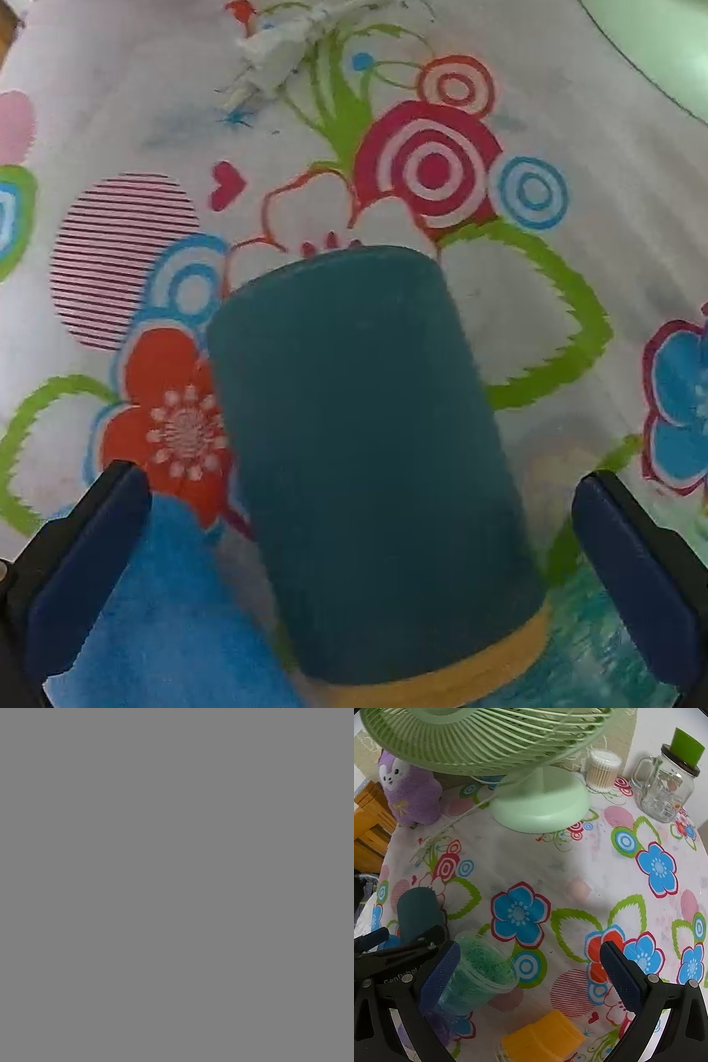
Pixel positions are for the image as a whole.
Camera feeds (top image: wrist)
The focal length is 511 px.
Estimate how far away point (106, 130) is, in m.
0.174
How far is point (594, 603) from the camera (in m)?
0.143
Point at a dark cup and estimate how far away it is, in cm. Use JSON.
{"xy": [367, 472], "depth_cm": 10.2}
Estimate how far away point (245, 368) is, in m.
0.113
